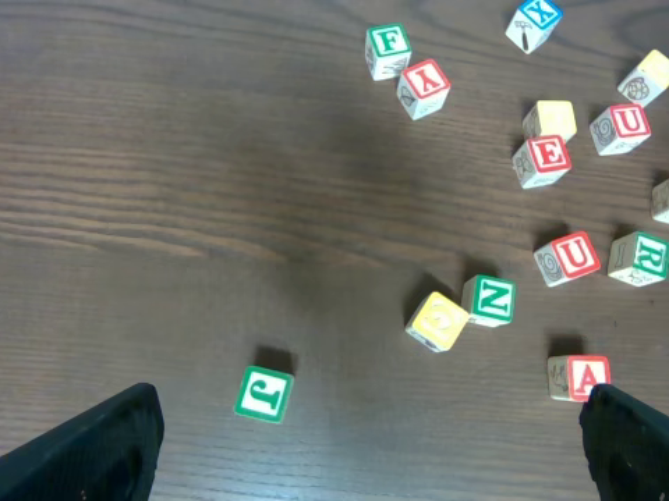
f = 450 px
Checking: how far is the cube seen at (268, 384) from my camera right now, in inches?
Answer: It's about 11.3in away.
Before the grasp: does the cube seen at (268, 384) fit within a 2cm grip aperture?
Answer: no
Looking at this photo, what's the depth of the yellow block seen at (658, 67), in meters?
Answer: 0.384m.
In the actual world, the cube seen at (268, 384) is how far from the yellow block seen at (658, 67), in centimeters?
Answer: Close to 40.7cm.
